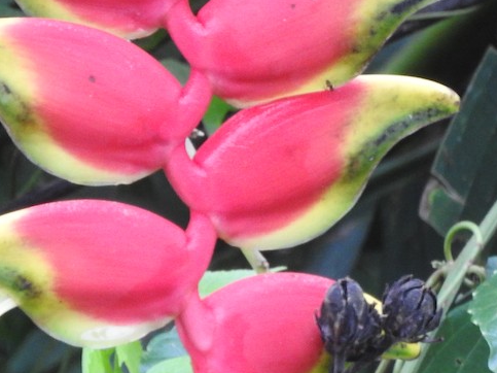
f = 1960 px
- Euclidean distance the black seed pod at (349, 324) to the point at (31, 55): 9 cm
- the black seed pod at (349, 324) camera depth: 44 cm
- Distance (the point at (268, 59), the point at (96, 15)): 4 cm
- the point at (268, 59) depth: 45 cm
